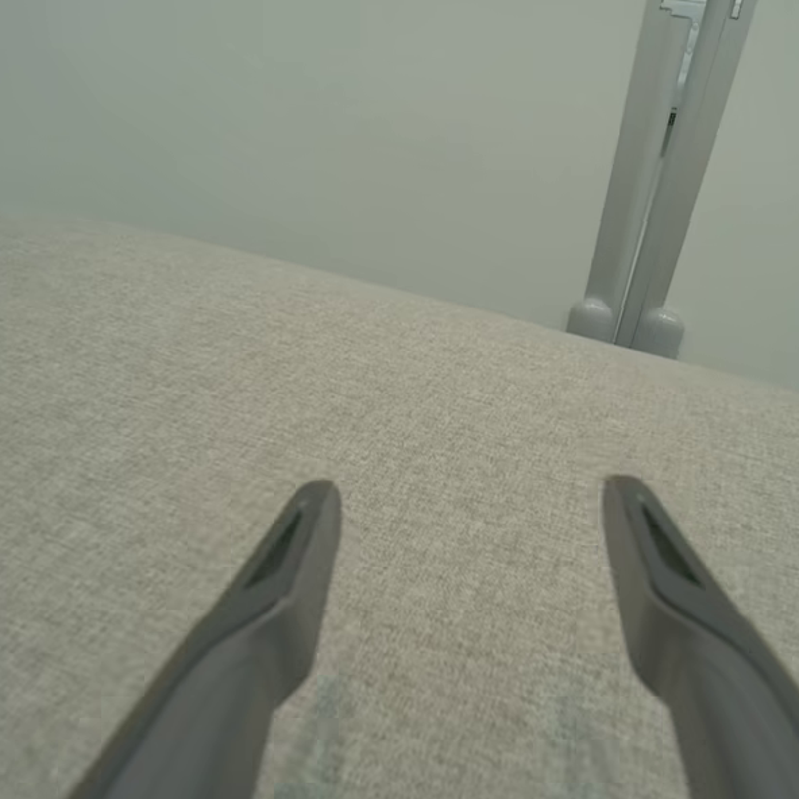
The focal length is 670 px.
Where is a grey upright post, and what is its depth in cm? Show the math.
Location: (647, 163)
Opposite edges: (618, 136), (710, 158)
Size in pixels = sqrt((710 - 618)**2 + (158 - 136)**2) = 95 px
True size ~ 7.0 cm
Distance = focal length * true size / size in pixels = 670 * 7.0 / 95 = 49.4 cm
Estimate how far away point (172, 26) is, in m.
0.54
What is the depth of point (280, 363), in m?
0.22
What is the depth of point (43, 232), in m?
0.30
